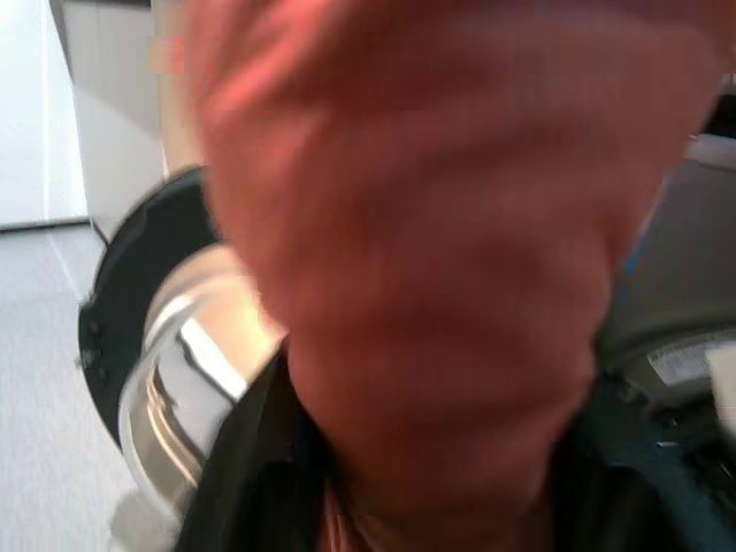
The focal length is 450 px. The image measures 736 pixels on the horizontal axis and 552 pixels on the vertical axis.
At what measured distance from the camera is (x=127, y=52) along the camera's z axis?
89.3cm

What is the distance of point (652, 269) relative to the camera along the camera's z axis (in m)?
0.30

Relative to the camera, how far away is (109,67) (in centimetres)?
99.5

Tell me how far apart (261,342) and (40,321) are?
3.303ft

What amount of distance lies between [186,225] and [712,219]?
1.110ft

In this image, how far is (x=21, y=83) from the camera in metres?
1.24

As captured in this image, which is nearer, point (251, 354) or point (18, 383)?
point (251, 354)

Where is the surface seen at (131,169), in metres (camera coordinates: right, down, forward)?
(-0.537, -0.250, 1.035)

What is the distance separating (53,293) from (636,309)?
4.291 feet

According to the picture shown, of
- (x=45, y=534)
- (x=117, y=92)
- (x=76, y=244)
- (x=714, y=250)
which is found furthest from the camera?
(x=76, y=244)

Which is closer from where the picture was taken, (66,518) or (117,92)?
(66,518)

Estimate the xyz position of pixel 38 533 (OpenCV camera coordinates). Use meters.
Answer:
(-0.473, 0.370, 0.649)

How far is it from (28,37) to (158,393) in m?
1.33

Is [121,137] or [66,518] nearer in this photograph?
[66,518]

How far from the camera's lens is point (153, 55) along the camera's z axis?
798mm

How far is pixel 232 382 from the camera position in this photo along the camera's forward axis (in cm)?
34.3

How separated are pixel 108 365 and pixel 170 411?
7.5 centimetres

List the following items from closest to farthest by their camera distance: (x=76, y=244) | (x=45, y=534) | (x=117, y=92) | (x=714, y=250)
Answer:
(x=714, y=250), (x=45, y=534), (x=117, y=92), (x=76, y=244)

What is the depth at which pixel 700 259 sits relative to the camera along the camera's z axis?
275 millimetres

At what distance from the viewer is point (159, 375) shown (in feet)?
1.11

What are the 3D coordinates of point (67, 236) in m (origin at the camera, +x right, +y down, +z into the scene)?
(-0.957, -0.135, 1.442)

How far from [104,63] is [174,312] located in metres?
0.98

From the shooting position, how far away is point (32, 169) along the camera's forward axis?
135.9 cm
